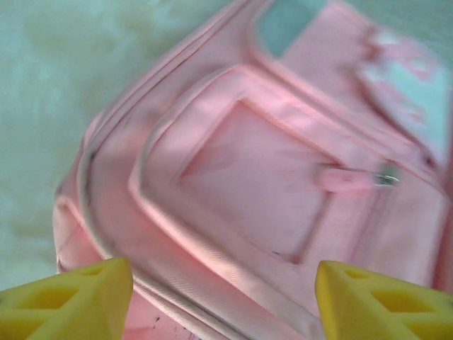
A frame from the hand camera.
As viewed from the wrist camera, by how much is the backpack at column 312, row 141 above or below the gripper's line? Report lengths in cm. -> The up/down offset of the backpack from the tool axis, in the gripper's own frame, is 1.8 cm up.
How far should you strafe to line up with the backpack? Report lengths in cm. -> The TCP must translate sideways to align with the backpack, by 5.0 cm to the right.
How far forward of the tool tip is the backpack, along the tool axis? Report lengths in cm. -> Ignoring sideways offset, the backpack is ahead of the fingertips along the gripper's pointing direction by 8.1 cm.
